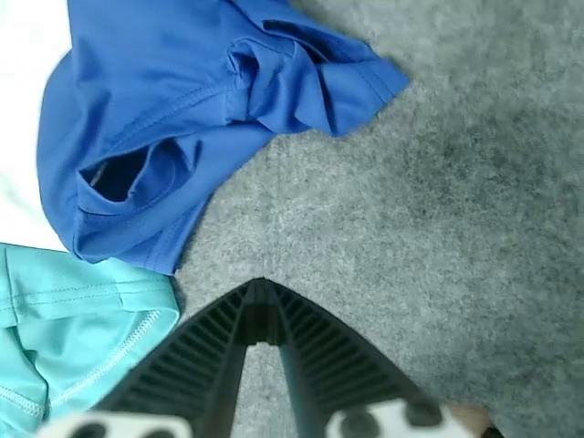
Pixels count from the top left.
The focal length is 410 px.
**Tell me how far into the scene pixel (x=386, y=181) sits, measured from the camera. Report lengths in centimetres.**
Approx. 22.9 centimetres.

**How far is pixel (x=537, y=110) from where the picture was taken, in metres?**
Approx. 0.214 metres.

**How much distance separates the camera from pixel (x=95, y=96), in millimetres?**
Approx. 230 millimetres.

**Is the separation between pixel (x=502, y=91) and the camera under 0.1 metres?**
Nope.

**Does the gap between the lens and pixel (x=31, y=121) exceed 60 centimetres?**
Nope.

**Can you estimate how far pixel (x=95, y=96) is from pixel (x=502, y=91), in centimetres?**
Approx. 22.0 centimetres.

